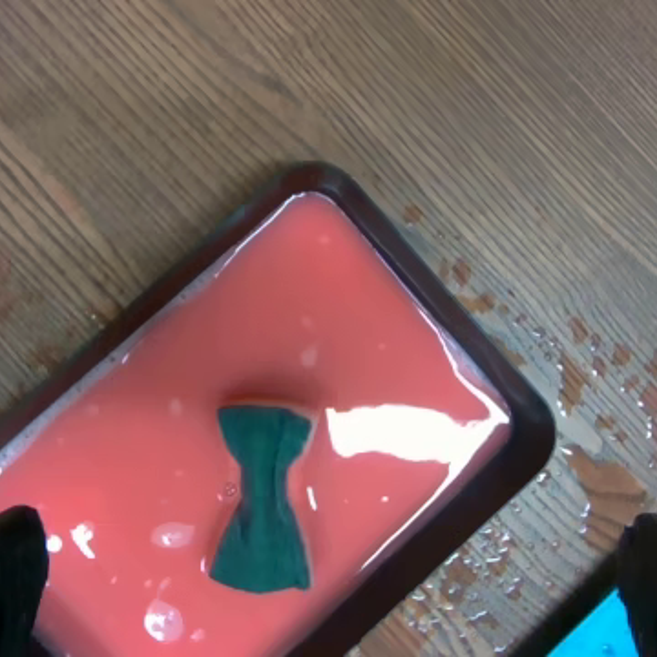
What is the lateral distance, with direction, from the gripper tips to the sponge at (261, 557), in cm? 3.3 cm left
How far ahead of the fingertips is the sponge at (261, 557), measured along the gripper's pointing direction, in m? 0.133 m
